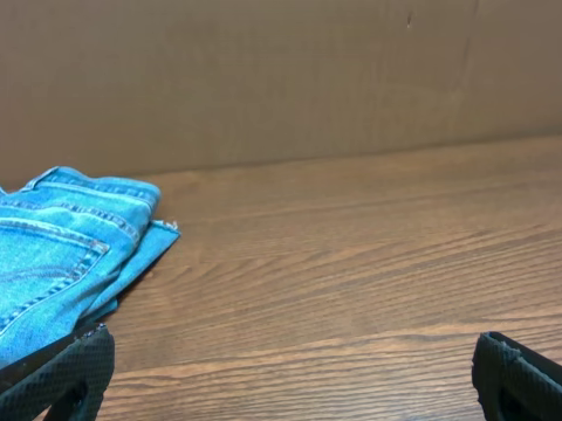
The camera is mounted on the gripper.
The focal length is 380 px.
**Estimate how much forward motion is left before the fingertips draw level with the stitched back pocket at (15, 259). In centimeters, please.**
20.4

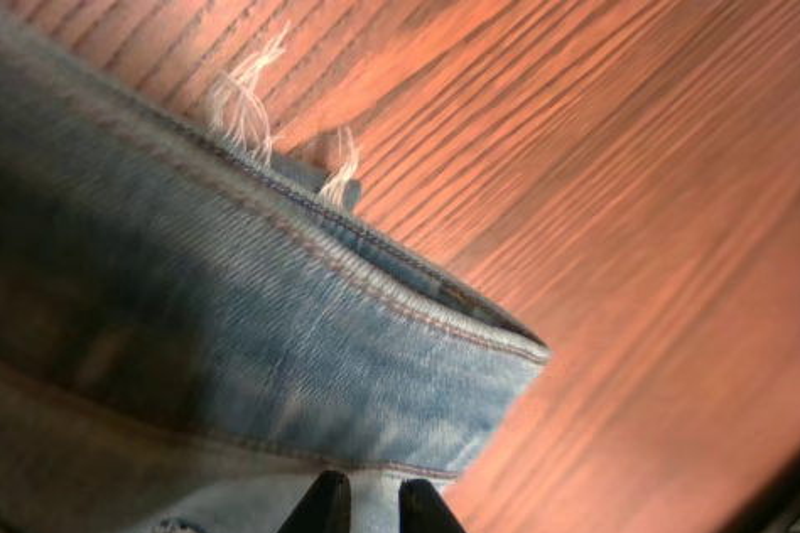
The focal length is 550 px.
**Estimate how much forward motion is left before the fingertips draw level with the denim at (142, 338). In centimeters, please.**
7.2

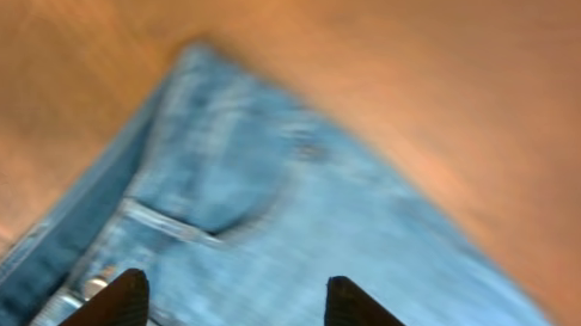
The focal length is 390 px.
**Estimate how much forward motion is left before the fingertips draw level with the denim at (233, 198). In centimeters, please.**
17.7

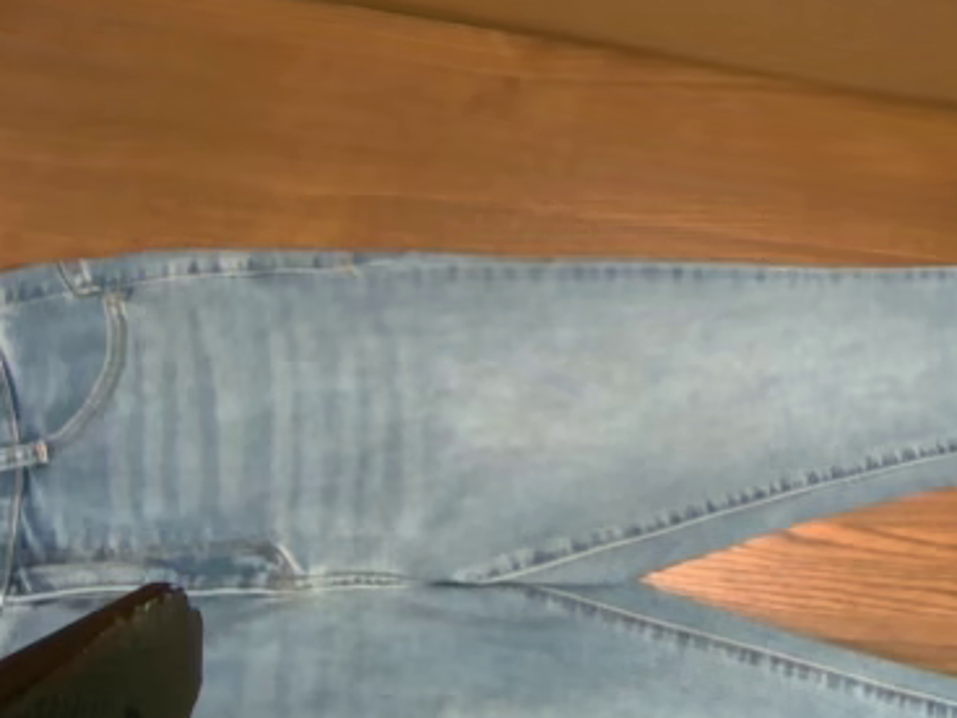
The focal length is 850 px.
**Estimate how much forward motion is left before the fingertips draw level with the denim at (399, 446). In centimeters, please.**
36.6

